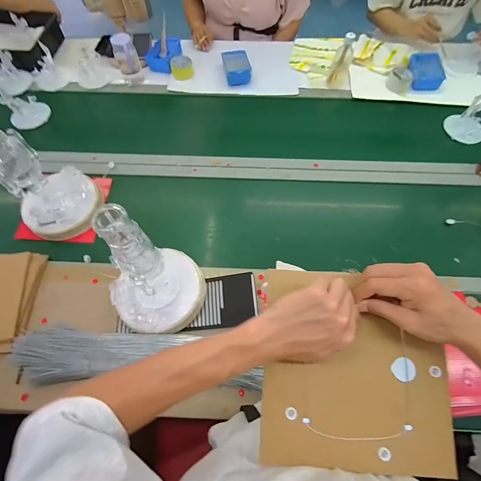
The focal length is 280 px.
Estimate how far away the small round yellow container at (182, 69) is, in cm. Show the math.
Edges: (182, 55), (182, 81)
Actual size ≈ 10.0 cm
Size in pixels = 81 − 55 = 26 px
Distance = focal length × actual size / size in pixels = 280 × 10.0 / 26 = 107.7 cm
